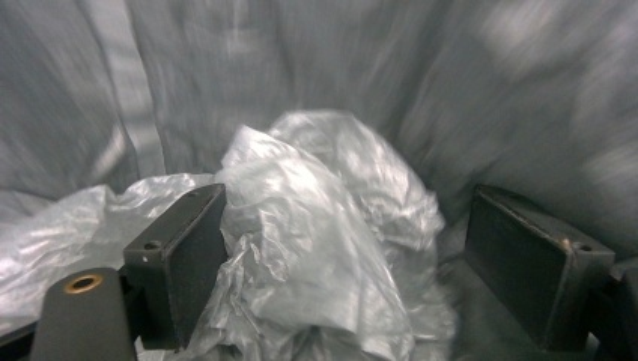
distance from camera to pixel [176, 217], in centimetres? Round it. It's about 8 centimetres away.
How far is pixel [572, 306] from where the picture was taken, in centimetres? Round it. 7 centimetres, roughly.
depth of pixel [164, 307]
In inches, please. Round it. Looks like 3 inches.
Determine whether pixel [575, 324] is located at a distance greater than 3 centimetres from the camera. yep
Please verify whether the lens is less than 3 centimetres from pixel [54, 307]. nope
